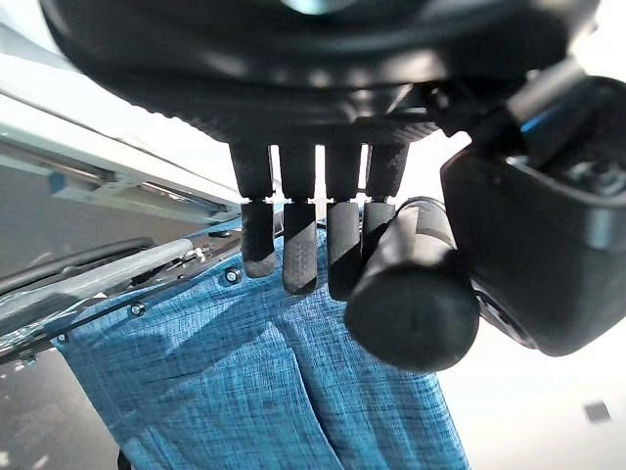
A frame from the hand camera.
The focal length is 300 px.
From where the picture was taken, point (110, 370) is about 32.9 cm away.
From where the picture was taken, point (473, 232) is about 6.7 cm away.
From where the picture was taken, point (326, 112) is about 6.7 cm away.
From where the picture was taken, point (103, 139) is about 27.9 cm away.
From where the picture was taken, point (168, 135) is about 33.9 cm away.
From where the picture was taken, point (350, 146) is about 10.4 cm away.
